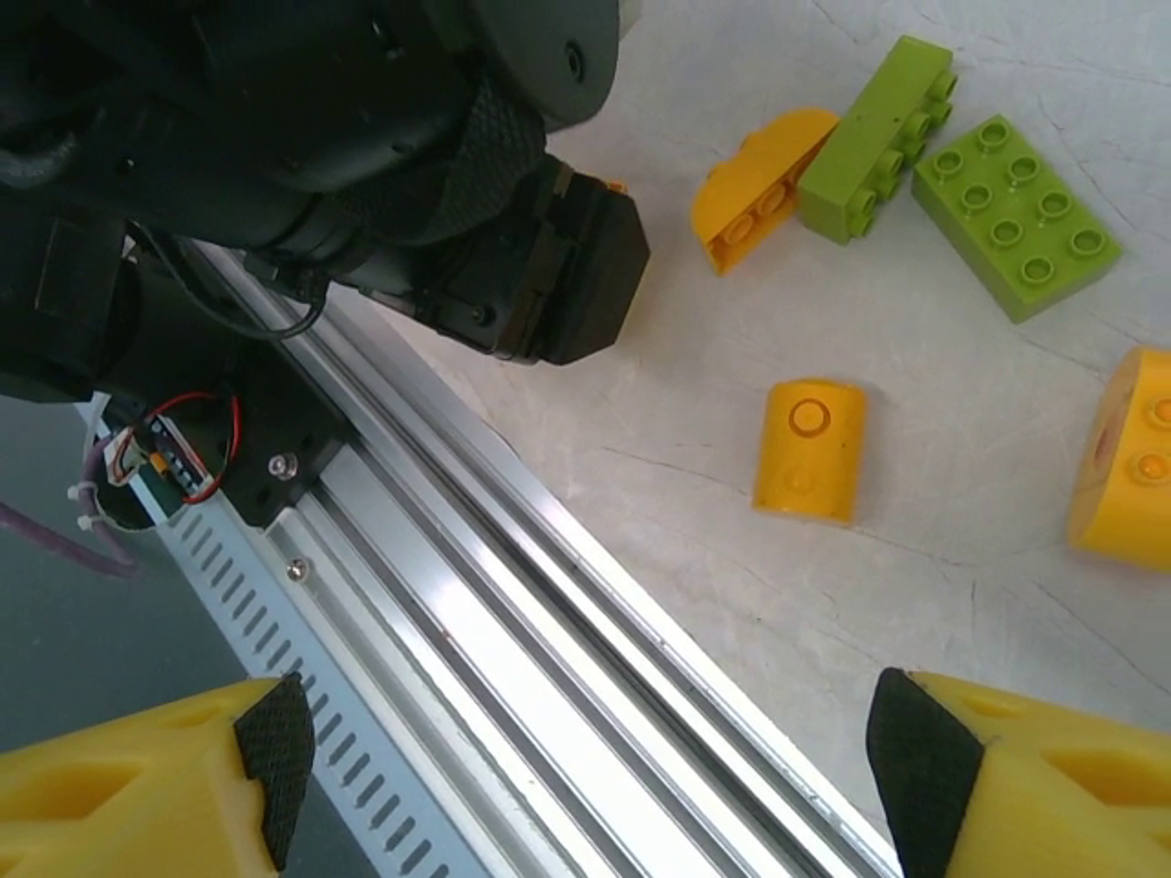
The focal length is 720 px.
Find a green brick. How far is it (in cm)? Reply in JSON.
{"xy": [1007, 211], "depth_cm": 23.6}
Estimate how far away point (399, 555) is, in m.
0.318
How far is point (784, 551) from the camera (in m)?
0.259
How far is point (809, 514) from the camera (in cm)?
23.4
